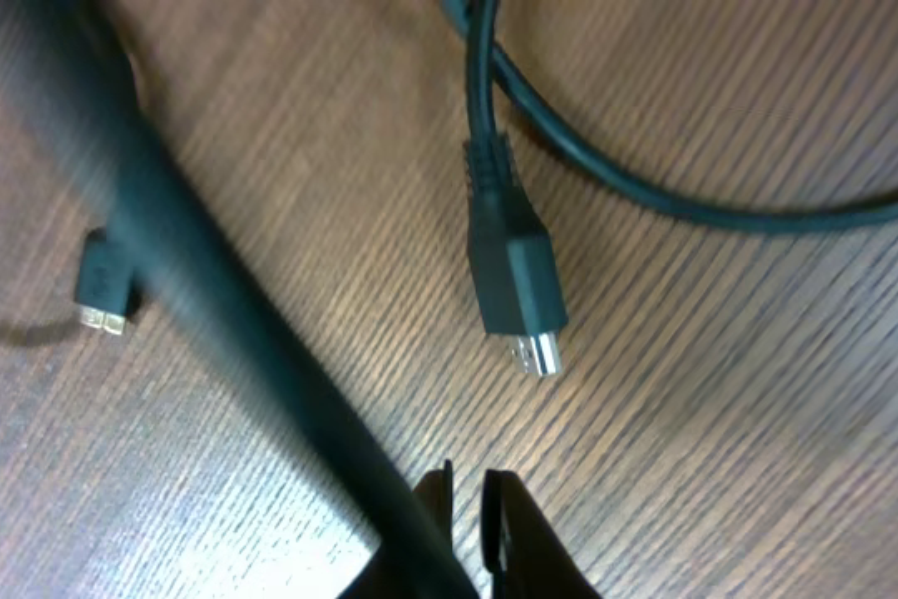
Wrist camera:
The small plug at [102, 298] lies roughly 4.6 inches from the fingertips.
